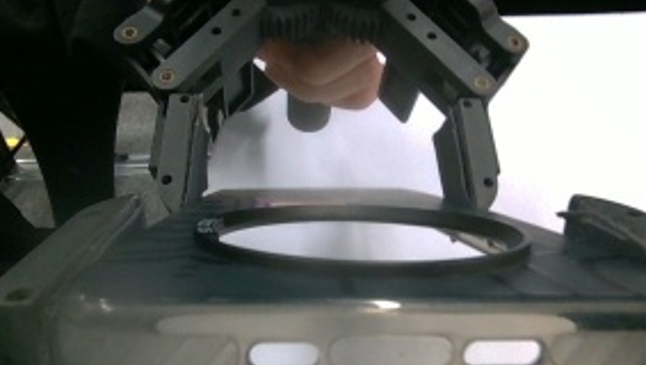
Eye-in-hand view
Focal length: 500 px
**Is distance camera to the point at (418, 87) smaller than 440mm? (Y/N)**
Y

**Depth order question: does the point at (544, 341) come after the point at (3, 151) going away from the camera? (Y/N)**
N

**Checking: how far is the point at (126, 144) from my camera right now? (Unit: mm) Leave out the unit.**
1515

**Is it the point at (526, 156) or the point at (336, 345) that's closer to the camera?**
point at (336, 345)

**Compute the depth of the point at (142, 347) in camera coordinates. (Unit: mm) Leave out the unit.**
61

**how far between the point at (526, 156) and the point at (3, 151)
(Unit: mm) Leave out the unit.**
1421

